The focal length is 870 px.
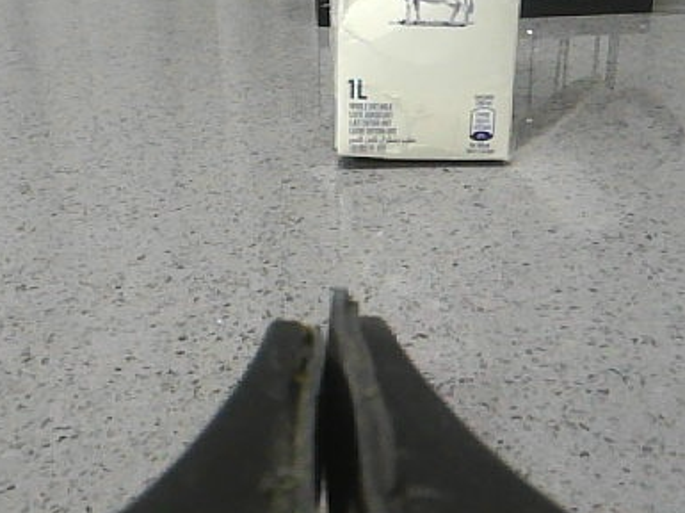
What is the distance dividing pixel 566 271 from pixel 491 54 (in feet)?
0.325

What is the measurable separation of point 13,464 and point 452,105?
0.216 m

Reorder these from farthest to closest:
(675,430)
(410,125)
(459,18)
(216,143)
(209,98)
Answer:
(209,98) → (216,143) → (410,125) → (459,18) → (675,430)

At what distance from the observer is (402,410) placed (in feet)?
0.305

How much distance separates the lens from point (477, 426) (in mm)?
232

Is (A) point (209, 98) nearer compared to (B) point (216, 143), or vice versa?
(B) point (216, 143)

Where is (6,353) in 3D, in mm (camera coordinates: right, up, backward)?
(-101, -29, -264)

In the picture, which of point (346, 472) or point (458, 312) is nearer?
point (346, 472)

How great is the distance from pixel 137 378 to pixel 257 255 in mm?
74

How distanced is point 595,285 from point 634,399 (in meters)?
0.057

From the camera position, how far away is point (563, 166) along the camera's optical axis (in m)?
0.369

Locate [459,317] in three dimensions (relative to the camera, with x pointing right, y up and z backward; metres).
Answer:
(0.036, -0.019, -0.274)

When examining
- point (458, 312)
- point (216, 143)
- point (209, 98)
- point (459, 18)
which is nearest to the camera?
point (458, 312)

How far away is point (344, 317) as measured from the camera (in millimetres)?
120

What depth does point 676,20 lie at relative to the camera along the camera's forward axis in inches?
22.12

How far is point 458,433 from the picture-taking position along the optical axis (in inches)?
3.48

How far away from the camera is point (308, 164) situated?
37.9 centimetres

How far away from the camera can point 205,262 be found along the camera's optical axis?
12.10 inches

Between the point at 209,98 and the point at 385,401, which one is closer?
the point at 385,401

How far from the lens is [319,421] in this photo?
0.100 metres

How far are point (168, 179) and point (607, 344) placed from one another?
19.7 centimetres

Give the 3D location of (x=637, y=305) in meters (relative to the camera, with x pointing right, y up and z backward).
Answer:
(0.092, -0.015, -0.278)

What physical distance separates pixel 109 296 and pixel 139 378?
4.8cm
